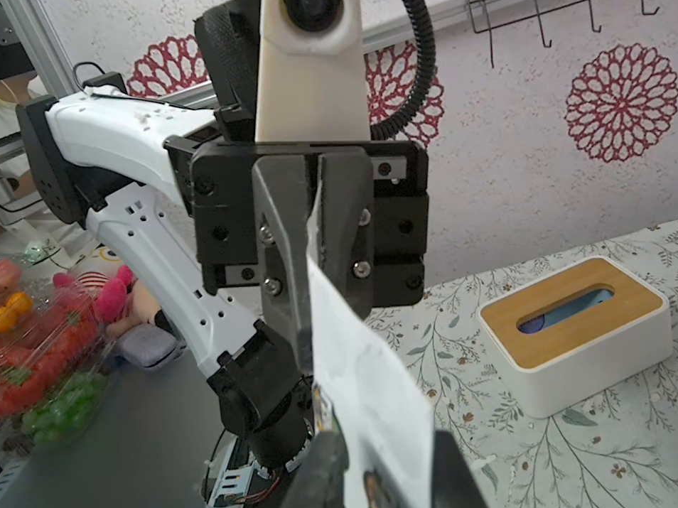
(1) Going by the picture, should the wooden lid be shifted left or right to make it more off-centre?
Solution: right
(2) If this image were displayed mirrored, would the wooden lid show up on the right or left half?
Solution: left
